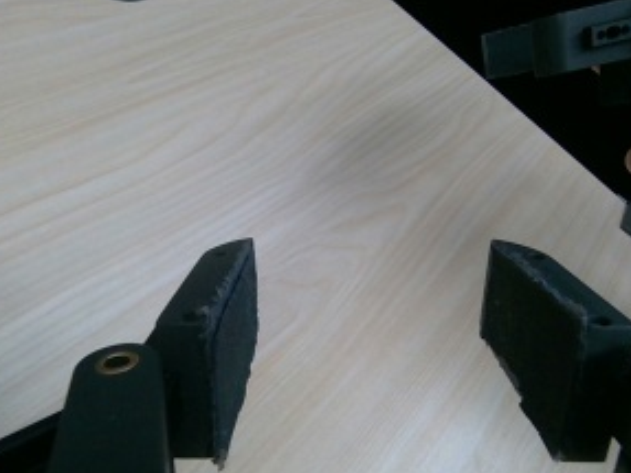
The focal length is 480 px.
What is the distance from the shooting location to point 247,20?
15.85 inches

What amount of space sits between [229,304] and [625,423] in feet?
0.207

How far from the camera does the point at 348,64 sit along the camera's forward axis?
1.370ft

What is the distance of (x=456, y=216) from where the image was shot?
14.20 inches

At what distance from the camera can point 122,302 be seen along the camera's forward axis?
244mm

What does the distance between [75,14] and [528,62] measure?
0.994 ft

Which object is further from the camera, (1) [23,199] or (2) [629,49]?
(1) [23,199]

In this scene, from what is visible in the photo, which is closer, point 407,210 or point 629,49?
point 629,49

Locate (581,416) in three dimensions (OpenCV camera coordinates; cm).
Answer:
(4.1, 2.7, 7.0)

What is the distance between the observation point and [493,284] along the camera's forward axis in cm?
9.4

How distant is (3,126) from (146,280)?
0.414 ft

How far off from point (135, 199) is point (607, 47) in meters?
0.247

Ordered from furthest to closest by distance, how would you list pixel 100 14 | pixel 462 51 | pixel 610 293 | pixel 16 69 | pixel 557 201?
1. pixel 462 51
2. pixel 557 201
3. pixel 610 293
4. pixel 100 14
5. pixel 16 69

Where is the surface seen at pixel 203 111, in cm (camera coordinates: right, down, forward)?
(-7.7, -8.7, 33.3)

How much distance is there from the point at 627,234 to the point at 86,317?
0.443 m

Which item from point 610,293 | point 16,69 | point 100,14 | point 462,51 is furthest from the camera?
point 462,51

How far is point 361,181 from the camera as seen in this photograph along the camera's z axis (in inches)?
13.63

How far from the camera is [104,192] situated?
27.4 cm

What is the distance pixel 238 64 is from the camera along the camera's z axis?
0.369 metres

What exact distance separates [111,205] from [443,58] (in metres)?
0.358

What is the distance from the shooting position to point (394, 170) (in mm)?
365

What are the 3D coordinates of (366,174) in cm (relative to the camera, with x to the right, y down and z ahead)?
(3.7, -4.5, 35.1)

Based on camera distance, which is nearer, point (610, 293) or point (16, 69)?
point (16, 69)
